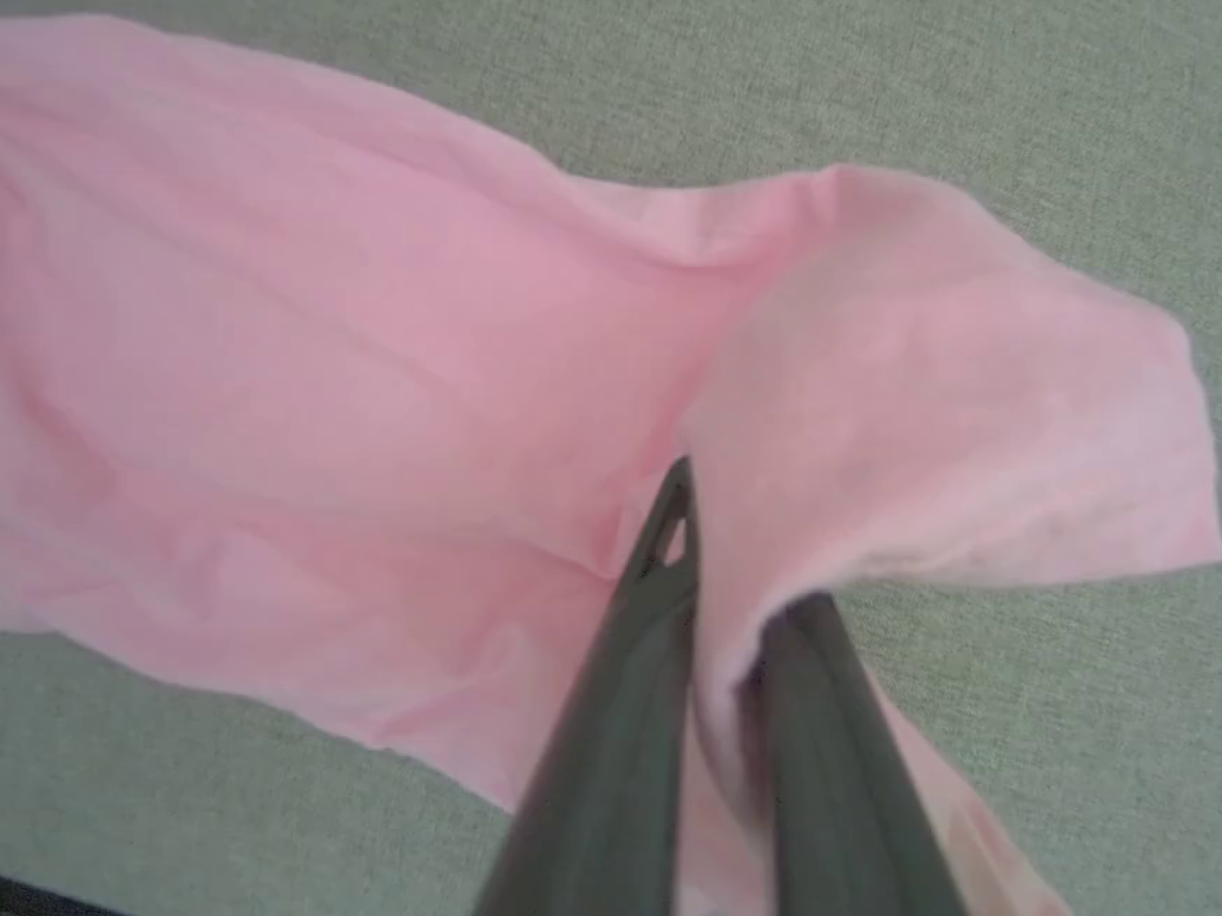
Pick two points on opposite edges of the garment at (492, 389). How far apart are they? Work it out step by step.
Physical span ≈ 14.3 cm
Endpoints: (420, 758), (538, 154)
Apparent span = √((538 - 420)² + (758 - 154)²) = 615 px
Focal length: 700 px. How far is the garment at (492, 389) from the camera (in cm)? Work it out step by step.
Depth = focal length × physical span / apparent span = 700 × 14.3 / 615 = 16.3 cm
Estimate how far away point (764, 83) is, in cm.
18.2
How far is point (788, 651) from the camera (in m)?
0.07
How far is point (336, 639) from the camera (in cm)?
15.6
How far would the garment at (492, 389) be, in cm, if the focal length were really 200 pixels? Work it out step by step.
Depth = focal length × physical span / apparent span = 200 × 14.3 / 615 = 4.7 cm
